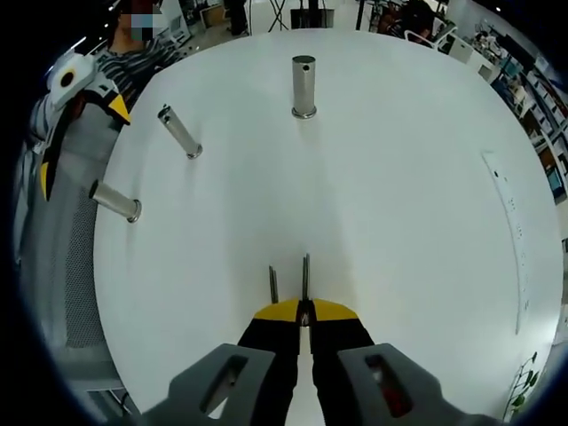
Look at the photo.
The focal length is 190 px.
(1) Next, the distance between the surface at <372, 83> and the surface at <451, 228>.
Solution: 0.20 meters
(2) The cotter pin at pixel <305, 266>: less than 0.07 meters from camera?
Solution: No
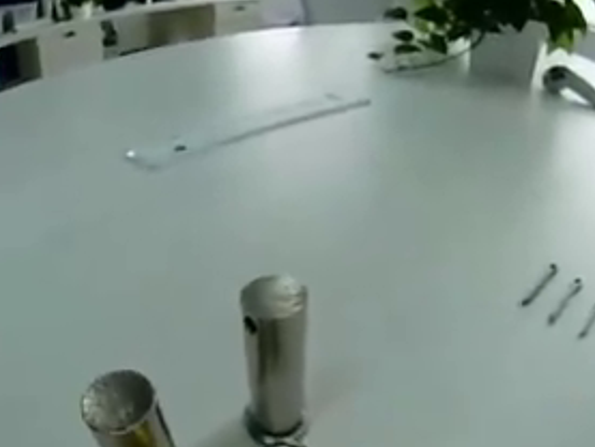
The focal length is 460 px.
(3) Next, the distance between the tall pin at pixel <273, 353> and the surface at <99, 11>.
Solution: 3.49 meters
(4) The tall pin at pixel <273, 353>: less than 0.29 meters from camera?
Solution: Yes
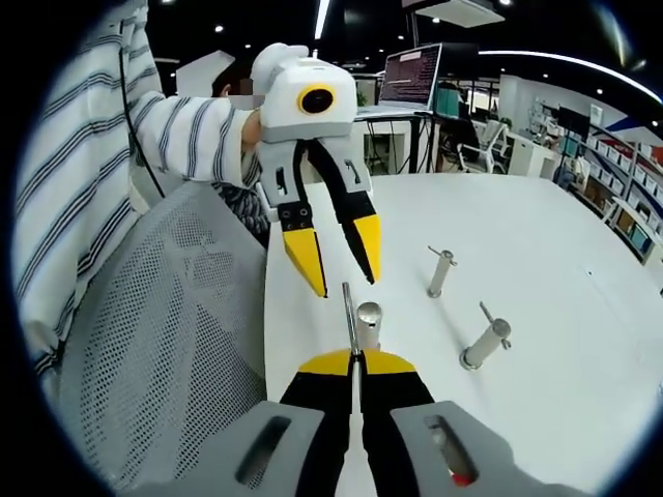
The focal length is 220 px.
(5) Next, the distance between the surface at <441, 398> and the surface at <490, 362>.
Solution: 0.07 meters
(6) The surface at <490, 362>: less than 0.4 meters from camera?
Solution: Yes
